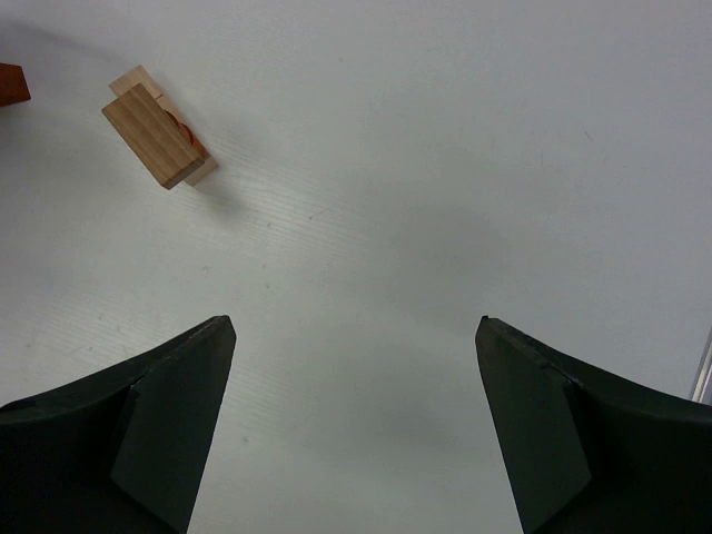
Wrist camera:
Tell me the width of the tan plank at (147, 128) in the real world. Roughly is fine.
Answer: 0.03 metres
How far into the scene is the tan plank at (147, 128), counting from the camera? Roughly is fine.
Answer: 0.26 metres
What is the true length of the tan plank at (147, 128), not its size in pixels? Roughly is fine.
Answer: 0.06 metres
